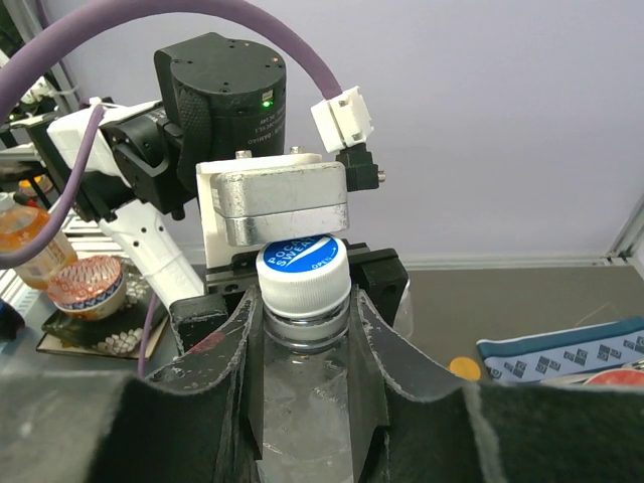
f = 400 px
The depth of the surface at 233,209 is twelve centimetres.
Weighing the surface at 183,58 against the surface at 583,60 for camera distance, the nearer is the surface at 183,58.
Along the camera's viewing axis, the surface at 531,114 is sixty-three centimetres out.
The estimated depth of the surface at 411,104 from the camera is sixty-three centimetres.
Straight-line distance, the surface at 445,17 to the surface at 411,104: thirteen centimetres.
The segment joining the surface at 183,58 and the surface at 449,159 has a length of fifty-eight centimetres.
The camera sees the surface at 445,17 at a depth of fifty-four centimetres.
